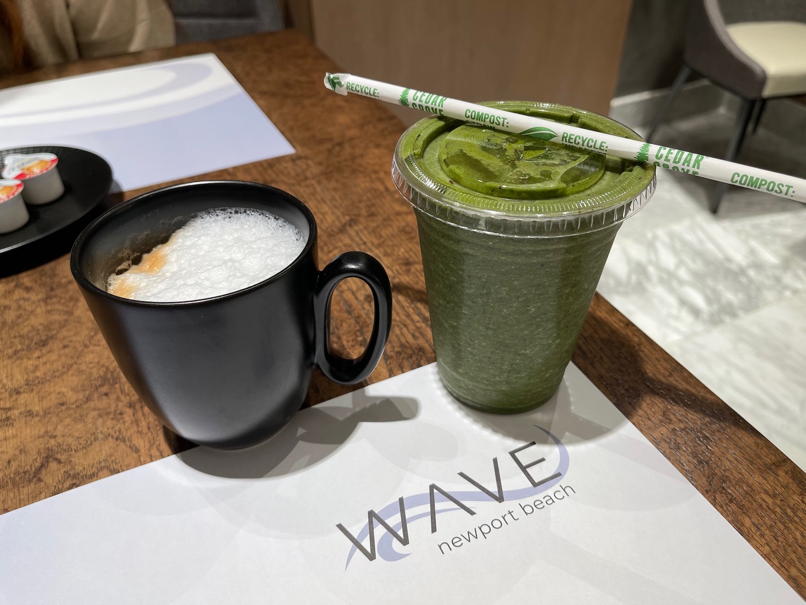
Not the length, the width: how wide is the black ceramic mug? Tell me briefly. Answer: roughly 10.1 cm
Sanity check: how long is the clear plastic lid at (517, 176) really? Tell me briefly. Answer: around 9.9 cm
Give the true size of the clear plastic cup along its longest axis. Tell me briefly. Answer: Best guess, 12.0 cm.
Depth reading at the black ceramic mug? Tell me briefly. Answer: Looks like 28.6 cm.
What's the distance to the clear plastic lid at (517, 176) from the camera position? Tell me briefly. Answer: Around 30.2 cm.
